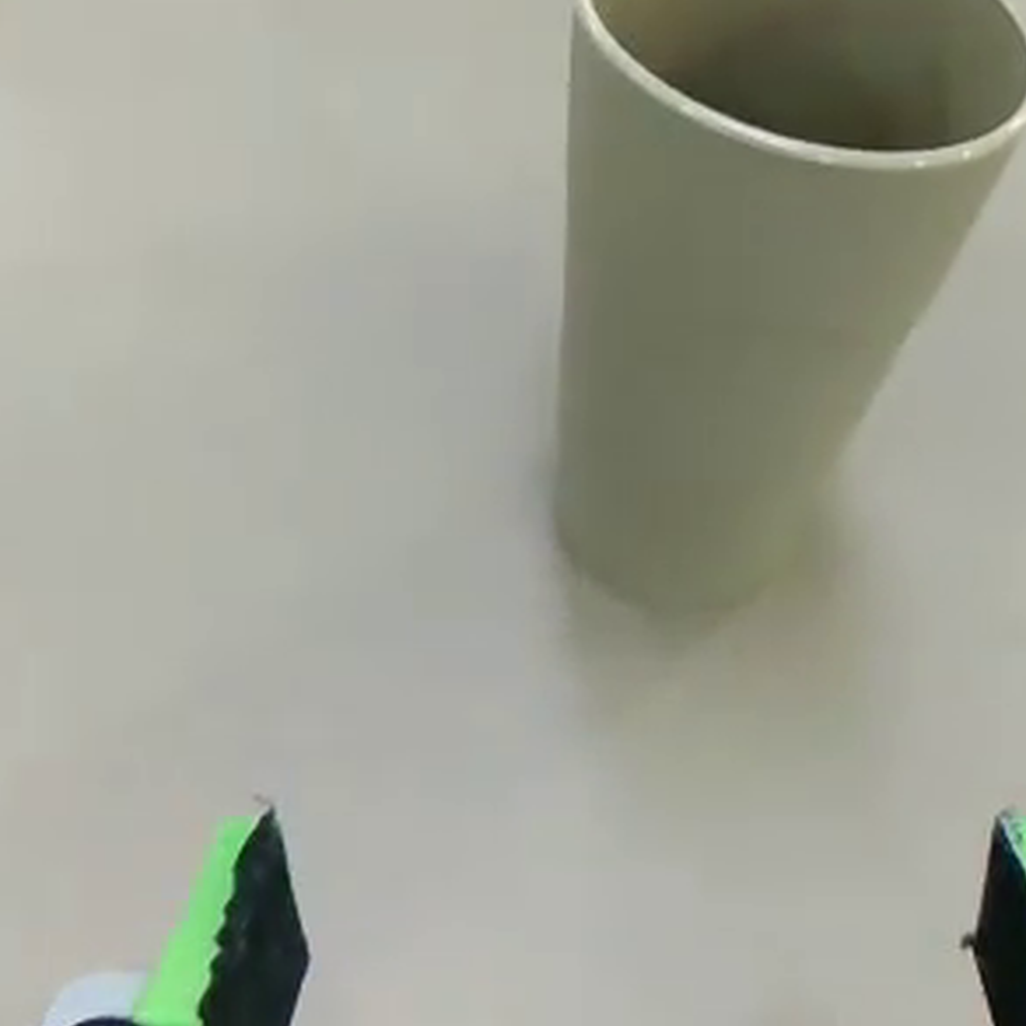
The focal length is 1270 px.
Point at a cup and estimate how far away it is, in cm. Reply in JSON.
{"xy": [796, 82], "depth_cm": 26.2}
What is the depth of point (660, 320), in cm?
23.7
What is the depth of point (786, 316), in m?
0.23
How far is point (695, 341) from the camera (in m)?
0.24
